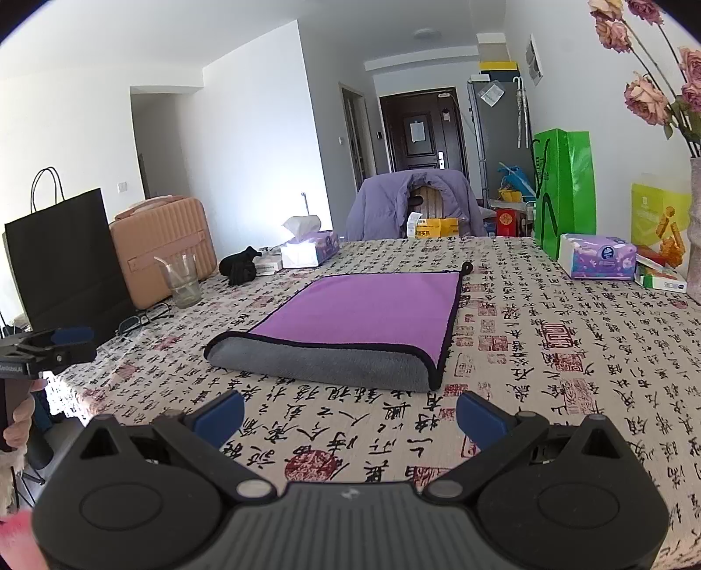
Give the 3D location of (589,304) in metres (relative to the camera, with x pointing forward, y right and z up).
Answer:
(0.377, 0.338, 0.016)

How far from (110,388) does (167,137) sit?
4.25 meters

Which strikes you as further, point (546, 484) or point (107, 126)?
point (107, 126)

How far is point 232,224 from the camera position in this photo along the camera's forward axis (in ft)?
11.35

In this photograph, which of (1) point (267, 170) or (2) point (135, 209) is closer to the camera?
(2) point (135, 209)

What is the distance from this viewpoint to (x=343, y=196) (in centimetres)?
329.9

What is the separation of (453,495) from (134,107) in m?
4.89

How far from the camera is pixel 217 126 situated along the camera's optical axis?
9.687ft

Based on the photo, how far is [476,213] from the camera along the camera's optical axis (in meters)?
1.14

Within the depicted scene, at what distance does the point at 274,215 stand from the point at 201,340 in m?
3.01

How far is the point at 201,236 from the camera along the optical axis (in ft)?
2.63

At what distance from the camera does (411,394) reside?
0.29m

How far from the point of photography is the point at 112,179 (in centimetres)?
210.3

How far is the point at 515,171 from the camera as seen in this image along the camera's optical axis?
229.4 centimetres

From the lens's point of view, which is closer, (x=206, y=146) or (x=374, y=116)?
(x=206, y=146)

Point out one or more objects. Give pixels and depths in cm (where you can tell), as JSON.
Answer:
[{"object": "black paper bag", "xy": [66, 259]}, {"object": "suitcase", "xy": [164, 246], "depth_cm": 69.3}]

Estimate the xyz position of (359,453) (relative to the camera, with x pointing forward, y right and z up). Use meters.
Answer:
(0.238, 0.005, -0.107)

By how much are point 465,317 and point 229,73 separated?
3.71 meters
